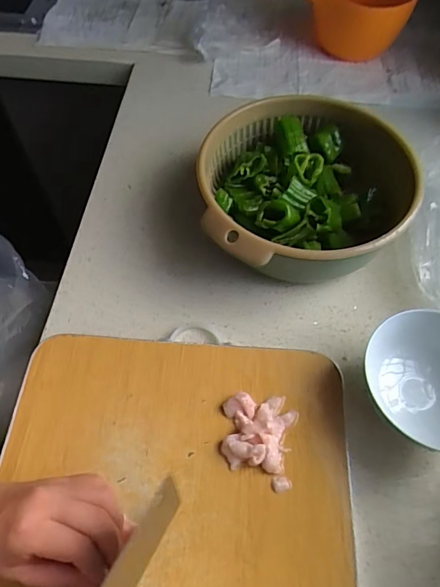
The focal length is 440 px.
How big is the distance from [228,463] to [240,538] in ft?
0.19

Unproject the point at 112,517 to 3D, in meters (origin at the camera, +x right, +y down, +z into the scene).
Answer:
(-0.076, 0.159, 0.315)

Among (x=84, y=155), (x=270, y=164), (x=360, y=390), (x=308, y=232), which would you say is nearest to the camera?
(x=360, y=390)

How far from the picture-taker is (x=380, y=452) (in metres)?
0.40

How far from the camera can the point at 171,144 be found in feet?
2.00

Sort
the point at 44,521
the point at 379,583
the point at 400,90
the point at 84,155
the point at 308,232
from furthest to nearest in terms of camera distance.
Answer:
1. the point at 84,155
2. the point at 400,90
3. the point at 308,232
4. the point at 379,583
5. the point at 44,521

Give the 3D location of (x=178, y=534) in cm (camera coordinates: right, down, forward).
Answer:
(-3.3, 19.1, 35.4)

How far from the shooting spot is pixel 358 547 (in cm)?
36.2

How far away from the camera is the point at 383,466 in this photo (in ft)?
1.30

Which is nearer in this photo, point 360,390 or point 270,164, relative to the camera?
point 360,390

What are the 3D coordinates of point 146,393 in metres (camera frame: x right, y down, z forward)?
(-0.068, 0.093, 0.410)

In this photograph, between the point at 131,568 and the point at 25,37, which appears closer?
the point at 131,568

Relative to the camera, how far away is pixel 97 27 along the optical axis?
77.7 cm

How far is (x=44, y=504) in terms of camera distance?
0.30m

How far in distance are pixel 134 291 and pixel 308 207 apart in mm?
209

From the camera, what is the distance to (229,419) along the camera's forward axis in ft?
1.31

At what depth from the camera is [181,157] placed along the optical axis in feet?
1.90

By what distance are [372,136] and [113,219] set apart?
0.32m

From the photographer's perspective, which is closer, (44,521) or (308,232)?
(44,521)

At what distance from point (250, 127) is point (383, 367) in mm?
320

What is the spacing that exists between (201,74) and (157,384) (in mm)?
515

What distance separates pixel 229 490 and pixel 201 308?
184 millimetres

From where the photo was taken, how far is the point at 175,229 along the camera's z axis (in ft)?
1.74
